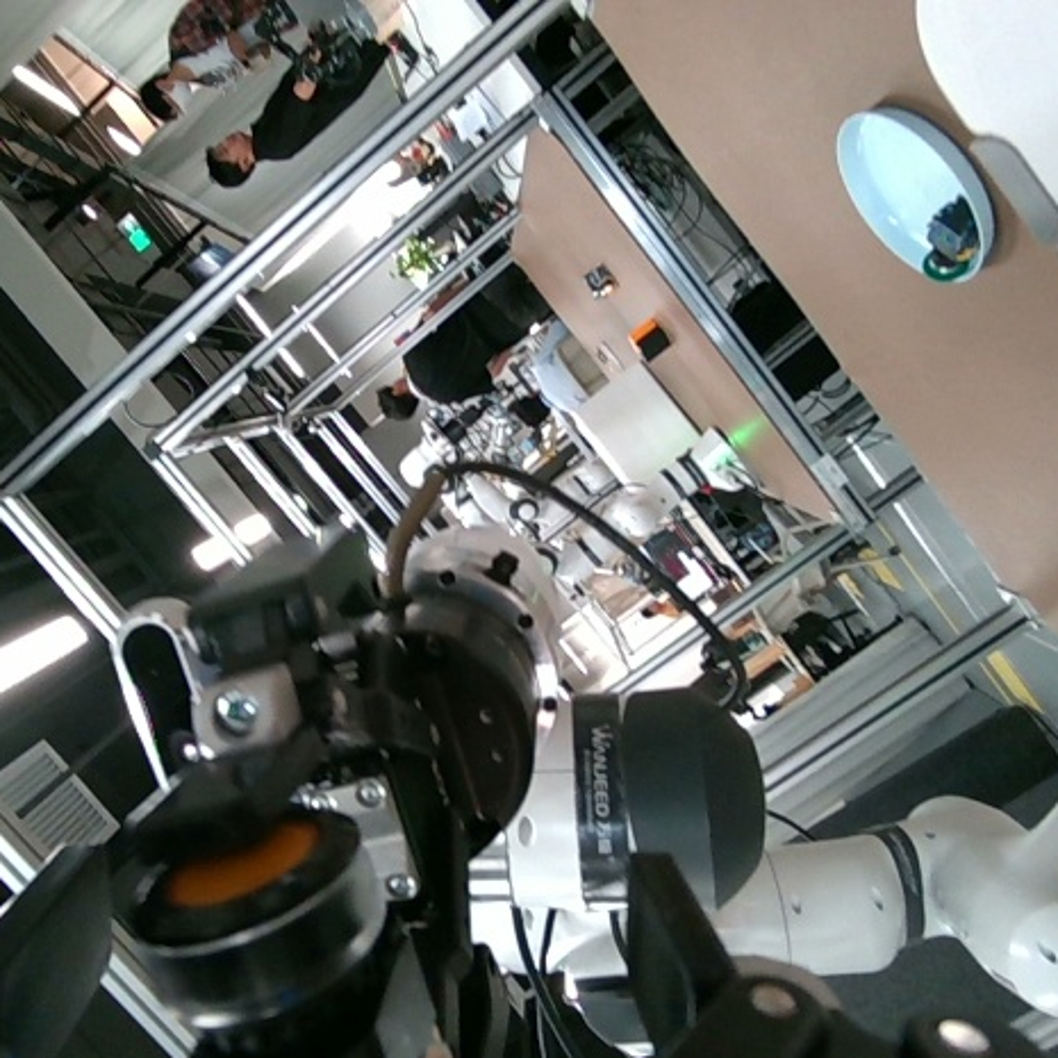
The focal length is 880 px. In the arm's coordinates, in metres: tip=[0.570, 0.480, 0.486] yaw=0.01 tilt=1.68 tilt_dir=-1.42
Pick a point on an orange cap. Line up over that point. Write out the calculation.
Orange cap: pixel (242, 874)
Where the gripper would land: (375, 870)
Error right in the image ≈ -0.008 m
Error up in the image ≈ -0.018 m
Image right, in the arm's axes = (cos(yaw), sin(yaw)) = (cos(0.01), sin(0.01)) = (1.000, 0.010)
Image up, in the arm's axes = (-sin(yaw), cos(yaw)) = (-0.010, 1.000)
Move = error right × image right + error up × image up = -0.008 × (1.000, 0.010) + (-0.018) × (-0.010, 1.000) = (-0.008, -0.018) m
Goal = tip + move = (0.570, 0.480) + (-0.008, -0.018) = (0.562, 0.462) m
Length of the move = √((-0.008)² + (-0.018)²) = 0.01970 m
Already lined up (within 0.02 m)? 0.01970 < 0.02, so yes
